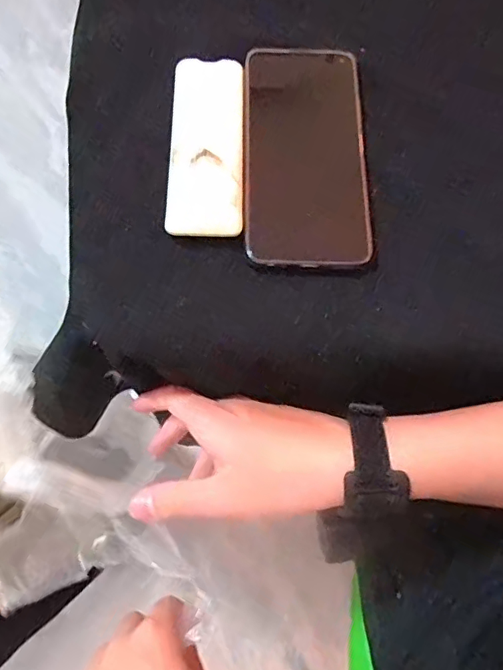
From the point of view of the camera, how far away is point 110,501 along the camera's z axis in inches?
13.97

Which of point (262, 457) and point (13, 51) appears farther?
point (13, 51)

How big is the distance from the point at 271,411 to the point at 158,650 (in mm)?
158

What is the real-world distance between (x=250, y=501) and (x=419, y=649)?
210 mm

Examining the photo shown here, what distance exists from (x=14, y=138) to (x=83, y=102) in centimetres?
98.5

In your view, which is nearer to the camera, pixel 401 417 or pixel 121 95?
pixel 401 417

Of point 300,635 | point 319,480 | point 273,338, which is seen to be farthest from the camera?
point 300,635

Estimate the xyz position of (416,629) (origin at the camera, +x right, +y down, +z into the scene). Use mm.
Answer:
(124, 222, 412)

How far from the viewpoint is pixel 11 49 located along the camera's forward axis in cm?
127.2

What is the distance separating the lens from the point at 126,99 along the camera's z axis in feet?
1.187

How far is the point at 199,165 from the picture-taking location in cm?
31.9

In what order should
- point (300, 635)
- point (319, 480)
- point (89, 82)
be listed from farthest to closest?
point (300, 635)
point (89, 82)
point (319, 480)

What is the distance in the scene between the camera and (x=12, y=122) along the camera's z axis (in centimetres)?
121.6

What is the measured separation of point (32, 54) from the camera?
4.125ft

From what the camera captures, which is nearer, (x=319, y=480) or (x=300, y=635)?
(x=319, y=480)

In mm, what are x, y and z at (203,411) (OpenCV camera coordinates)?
(-30, 48, 335)

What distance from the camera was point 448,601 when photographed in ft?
1.315

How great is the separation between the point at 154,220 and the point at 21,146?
1055mm

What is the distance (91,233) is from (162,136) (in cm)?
8.2

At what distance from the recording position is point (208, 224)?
0.317 m

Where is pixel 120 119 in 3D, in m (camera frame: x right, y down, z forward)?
(-0.089, -0.147, 0.356)

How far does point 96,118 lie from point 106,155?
0.110ft

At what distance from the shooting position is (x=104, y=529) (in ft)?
1.174
